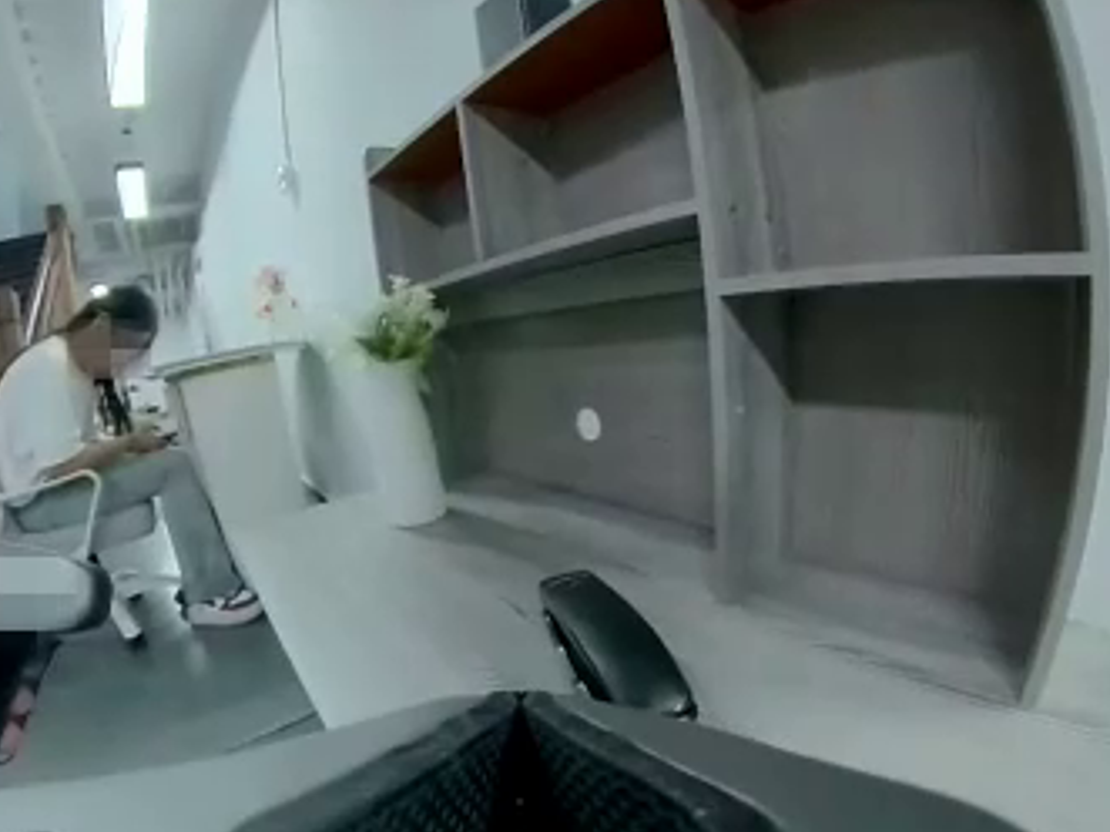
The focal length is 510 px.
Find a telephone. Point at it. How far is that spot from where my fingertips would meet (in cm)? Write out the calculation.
Where the fingertips would meet: at (499, 688), depth ≈ 10.7 cm
Telephone: at (615, 642), depth ≈ 29.7 cm
Forward = object depth − fingertip depth = 29.7 − 10.7 = 19.0 cm
Right of the fingertips ≈ 5.8 cm
Down from the fingertips ≈ 6.5 cm
Total distance = √(forward² + right² + down²) = √(19.0² + 5.8² + 6.5²) = 20.9 cm
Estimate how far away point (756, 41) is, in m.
0.367
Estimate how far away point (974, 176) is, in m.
0.283
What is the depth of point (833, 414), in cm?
42.7
